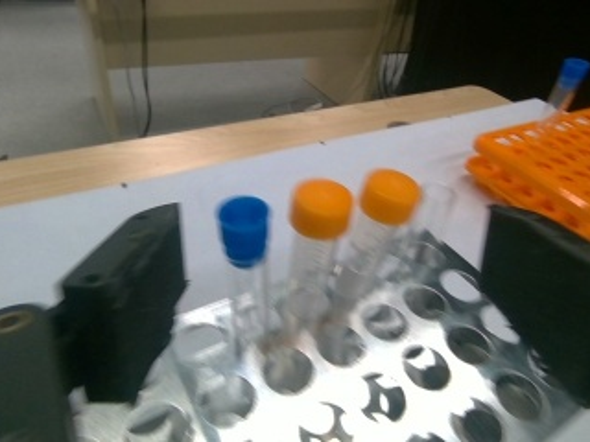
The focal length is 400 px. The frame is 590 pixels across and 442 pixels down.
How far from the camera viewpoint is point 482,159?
1.262 feet

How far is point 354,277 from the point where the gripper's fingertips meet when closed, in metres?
0.059

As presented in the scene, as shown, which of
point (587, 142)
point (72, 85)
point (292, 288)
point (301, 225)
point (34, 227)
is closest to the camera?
point (301, 225)

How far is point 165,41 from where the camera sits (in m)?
1.409

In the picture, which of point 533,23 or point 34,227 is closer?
point 34,227

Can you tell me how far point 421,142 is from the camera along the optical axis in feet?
1.478

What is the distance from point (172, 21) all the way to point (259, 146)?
46.69 inches

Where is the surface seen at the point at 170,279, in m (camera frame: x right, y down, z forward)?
(-0.025, 0.012, 0.081)

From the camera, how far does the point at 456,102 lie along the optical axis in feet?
1.995

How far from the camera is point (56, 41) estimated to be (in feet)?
8.065

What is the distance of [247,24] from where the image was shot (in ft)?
4.987

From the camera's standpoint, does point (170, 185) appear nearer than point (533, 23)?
Yes

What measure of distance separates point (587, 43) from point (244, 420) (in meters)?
1.311

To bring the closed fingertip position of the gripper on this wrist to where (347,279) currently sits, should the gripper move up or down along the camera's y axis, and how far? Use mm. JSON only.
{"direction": "down", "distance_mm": 22}

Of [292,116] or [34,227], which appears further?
[292,116]

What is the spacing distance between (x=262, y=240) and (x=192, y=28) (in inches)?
59.80

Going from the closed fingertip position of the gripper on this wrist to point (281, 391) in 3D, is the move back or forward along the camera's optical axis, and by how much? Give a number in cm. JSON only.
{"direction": "forward", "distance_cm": 2.4}

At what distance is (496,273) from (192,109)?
2000 millimetres

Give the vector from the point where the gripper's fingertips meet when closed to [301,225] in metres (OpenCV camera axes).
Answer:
(-0.007, 0.000, 0.017)

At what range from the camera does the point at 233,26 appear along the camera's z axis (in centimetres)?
149.5

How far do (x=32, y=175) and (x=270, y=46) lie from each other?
4.743 ft

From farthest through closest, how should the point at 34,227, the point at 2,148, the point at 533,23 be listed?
1. the point at 2,148
2. the point at 533,23
3. the point at 34,227

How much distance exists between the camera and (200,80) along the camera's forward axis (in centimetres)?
222.3

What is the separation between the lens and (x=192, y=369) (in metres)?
0.137

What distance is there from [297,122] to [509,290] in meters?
0.430

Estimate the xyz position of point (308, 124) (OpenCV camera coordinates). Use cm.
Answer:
(1.7, -11.9, 49.5)

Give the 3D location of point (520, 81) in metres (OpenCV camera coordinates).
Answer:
(0.699, -0.431, 1.237)
